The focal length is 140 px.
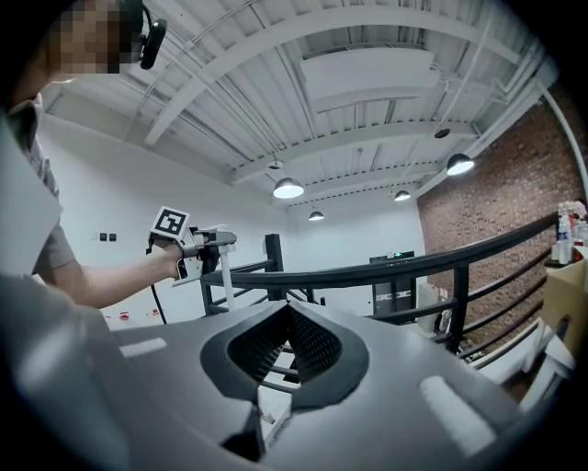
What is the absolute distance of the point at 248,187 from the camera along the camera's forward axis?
141.37 inches

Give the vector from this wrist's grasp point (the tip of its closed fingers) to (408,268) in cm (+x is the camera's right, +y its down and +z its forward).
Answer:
(45.6, 8.8, 32.0)

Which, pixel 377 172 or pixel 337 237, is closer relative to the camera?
pixel 377 172

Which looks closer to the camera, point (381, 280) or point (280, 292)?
point (381, 280)

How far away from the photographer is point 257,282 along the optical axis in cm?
66.3

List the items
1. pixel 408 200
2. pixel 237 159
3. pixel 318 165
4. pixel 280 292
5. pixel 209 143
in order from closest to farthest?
pixel 280 292 < pixel 209 143 < pixel 237 159 < pixel 318 165 < pixel 408 200

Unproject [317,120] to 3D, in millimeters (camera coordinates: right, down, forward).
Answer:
(436, -1788, 1887)

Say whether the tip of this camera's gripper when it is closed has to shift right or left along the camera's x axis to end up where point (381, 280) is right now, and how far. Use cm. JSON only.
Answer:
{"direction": "right", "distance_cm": 36.2}

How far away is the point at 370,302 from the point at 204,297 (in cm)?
602.9

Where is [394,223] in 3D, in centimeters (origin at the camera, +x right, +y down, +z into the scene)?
(410.4, -31.9, 472.8)

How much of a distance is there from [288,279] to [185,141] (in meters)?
2.750

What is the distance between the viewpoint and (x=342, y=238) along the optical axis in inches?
212.93

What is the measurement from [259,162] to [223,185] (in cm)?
91.3

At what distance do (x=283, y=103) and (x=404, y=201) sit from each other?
5.634 m

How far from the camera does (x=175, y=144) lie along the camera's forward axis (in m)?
1.686

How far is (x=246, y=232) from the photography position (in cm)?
334.9

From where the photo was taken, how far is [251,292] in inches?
125.56

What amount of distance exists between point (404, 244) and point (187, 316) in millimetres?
6794

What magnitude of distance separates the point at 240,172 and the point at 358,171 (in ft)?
10.653

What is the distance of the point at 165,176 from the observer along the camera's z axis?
1.596m

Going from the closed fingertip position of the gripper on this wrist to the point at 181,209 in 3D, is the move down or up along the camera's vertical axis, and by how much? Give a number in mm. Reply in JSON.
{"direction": "up", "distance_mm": 399}

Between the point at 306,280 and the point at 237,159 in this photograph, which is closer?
the point at 306,280

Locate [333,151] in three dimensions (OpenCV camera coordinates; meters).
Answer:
(0.779, -1.465, 2.287)

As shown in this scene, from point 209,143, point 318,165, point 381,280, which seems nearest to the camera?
point 381,280

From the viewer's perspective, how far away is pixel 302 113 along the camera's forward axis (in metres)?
1.732

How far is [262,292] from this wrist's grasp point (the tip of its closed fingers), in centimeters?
395.4

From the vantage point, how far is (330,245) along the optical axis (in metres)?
5.555
